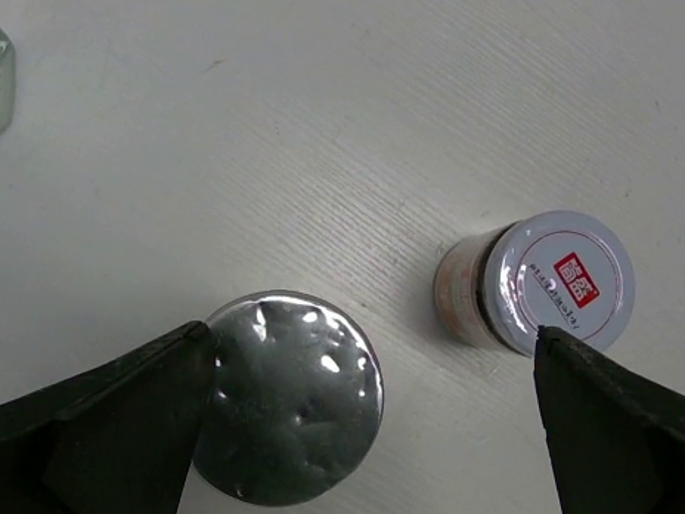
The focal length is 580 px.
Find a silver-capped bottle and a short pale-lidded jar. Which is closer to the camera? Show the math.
Silver-capped bottle: pixel (288, 396), depth ≈ 15.4 cm
Short pale-lidded jar: pixel (558, 282), depth ≈ 22.5 cm
Comparison: 15.4 < 22.5
Closer to the camera: silver-capped bottle
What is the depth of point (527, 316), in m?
0.222
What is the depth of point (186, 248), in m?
0.290
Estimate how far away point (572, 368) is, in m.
0.117
